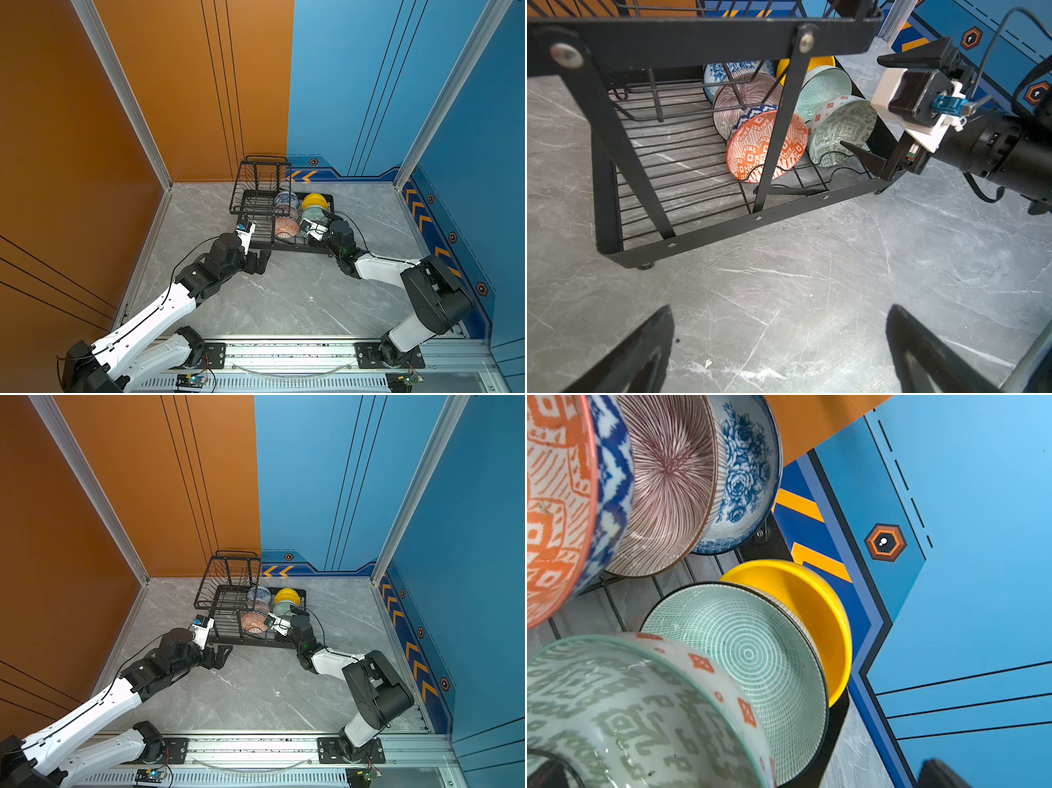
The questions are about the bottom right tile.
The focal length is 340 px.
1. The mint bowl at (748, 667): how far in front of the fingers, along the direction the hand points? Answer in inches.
5.5 inches.
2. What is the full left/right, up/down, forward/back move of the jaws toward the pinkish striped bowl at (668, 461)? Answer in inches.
2.0 inches to the left, then 2.0 inches up, then 7.2 inches forward.
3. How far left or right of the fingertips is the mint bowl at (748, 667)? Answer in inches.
0.1 inches to the right.
